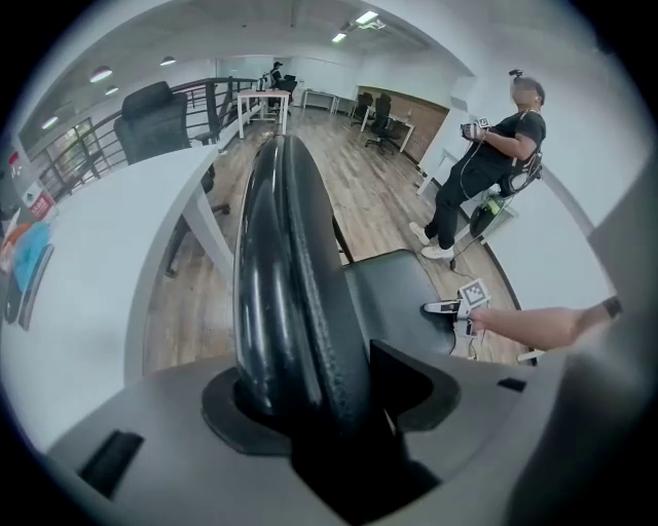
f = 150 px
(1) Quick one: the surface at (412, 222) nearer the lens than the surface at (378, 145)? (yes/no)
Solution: yes
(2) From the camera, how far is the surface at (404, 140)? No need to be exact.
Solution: I'd estimate 3.0 meters.
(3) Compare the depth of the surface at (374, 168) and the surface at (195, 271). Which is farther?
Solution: It would be the surface at (374, 168).
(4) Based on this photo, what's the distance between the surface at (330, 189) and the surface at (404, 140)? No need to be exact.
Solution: Approximately 3.2 meters.
